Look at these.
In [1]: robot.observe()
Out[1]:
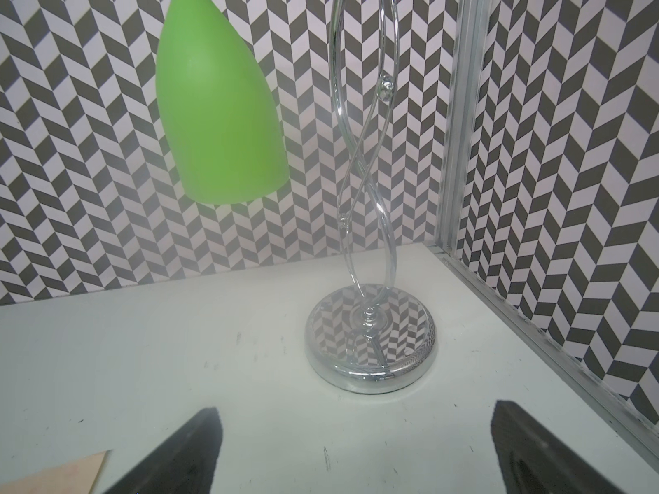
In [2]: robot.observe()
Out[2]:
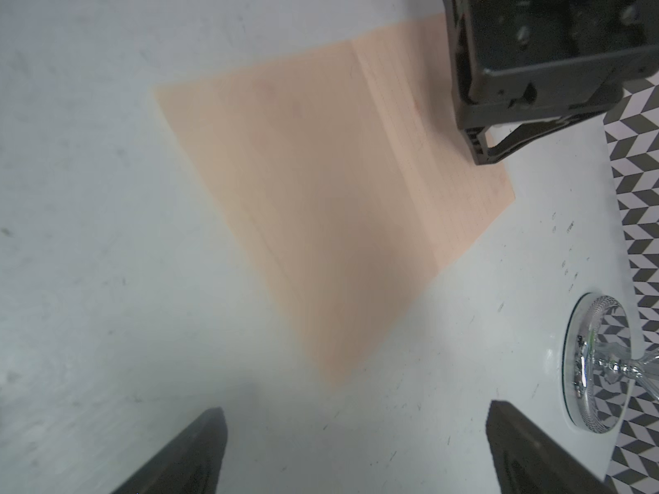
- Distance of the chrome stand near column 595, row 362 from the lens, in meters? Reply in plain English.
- 0.279 m from the camera.
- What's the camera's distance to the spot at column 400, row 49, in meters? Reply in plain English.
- Approximately 0.180 m.
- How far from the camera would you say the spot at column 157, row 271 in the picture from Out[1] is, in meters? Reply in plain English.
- Close to 0.473 m.
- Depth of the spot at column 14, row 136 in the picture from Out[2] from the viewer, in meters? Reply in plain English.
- Looks like 0.086 m.
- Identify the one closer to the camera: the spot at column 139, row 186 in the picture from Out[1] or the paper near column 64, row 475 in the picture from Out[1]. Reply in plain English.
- The paper near column 64, row 475 in the picture from Out[1] is closest.
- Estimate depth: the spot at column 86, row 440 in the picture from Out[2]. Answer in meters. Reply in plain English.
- I'd say 0.093 m.
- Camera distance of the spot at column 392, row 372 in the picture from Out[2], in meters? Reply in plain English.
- It's 0.175 m away.
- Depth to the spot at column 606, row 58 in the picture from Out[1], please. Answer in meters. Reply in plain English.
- Around 0.273 m.
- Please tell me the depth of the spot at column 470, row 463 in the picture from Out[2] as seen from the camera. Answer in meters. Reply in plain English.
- 0.208 m.
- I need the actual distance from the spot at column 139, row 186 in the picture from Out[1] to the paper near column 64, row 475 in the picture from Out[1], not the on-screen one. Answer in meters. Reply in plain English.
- Straight line: 0.352 m.
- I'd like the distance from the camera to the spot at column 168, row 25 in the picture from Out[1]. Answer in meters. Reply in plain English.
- Approximately 0.171 m.
